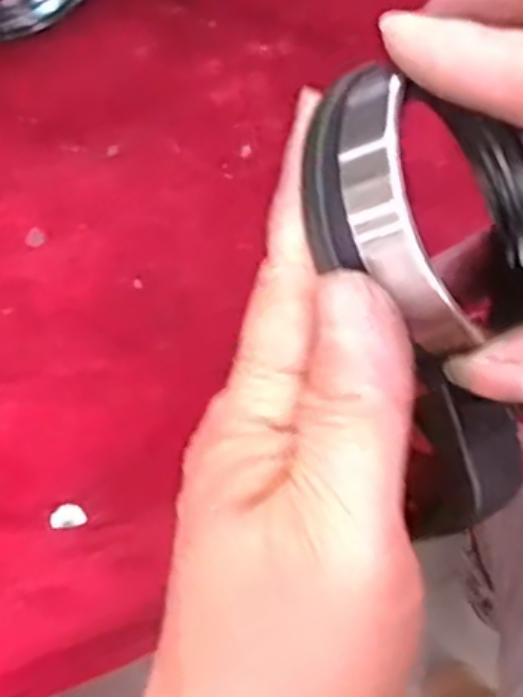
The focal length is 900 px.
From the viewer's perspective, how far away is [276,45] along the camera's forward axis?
29.9 cm

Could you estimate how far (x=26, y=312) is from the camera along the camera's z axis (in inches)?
10.63

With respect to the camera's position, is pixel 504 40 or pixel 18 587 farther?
pixel 18 587

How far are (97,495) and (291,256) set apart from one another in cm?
11.1

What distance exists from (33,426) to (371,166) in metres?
0.121

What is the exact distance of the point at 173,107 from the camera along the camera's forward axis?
29.2 centimetres

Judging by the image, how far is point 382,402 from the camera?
16.7cm

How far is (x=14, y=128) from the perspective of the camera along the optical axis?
28.6 centimetres

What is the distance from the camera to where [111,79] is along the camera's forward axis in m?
0.293

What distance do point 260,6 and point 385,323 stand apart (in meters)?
0.177

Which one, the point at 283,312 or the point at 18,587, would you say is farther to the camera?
the point at 18,587

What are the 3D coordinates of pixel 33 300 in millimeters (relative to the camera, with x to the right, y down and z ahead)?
(-70, -15, 272)

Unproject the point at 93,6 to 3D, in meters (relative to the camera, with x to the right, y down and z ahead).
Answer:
(-0.058, -0.118, 0.297)

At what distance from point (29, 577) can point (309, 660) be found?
0.122m

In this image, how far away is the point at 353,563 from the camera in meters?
0.153

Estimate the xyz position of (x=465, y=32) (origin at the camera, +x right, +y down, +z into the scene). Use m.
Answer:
(0.038, -0.059, 0.164)

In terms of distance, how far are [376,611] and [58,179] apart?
18.3cm

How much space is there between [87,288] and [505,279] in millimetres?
124

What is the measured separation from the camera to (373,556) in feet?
0.508

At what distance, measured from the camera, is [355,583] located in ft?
0.499
